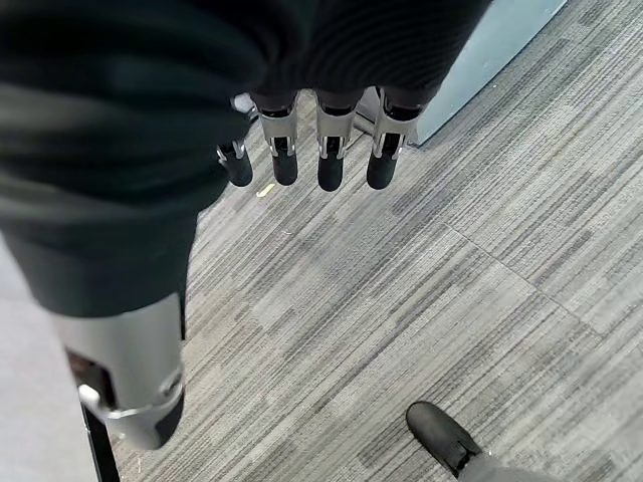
The real-world distance between point (250, 66) and point (50, 445) is approximately 0.959 meters.
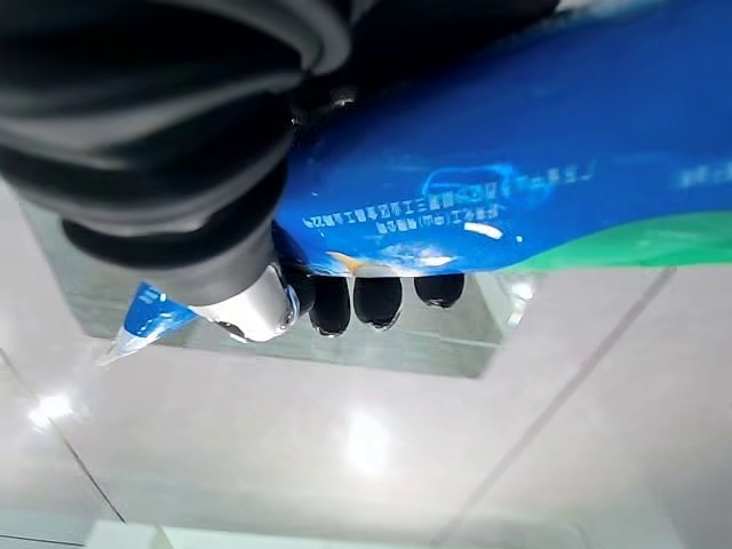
The real-world distance between point (376, 247) and point (436, 196) is approximately 0.020 meters.
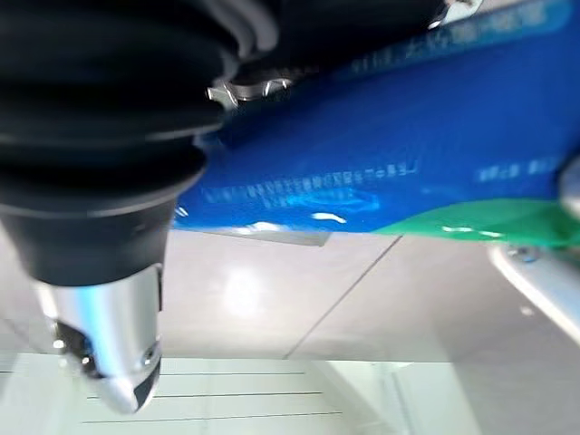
The real-world distance between point (458, 204) and point (328, 272) is approximately 0.694 meters.
